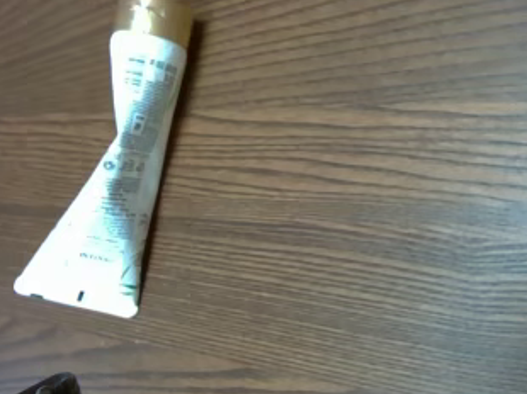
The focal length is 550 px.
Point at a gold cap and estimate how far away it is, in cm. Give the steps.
Position in the image: (155, 16)
Edges: (117, 7), (191, 26)
Span in pixels = √((191 − 117)² + (26 − 7)²) = 76 px
Physical span ≈ 4.8 cm
Distance = focal length × physical span / span in pixels = 550 × 4.8 / 76 = 34.7 cm
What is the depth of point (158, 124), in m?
0.36
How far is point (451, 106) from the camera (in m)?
0.30
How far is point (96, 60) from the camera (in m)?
0.42
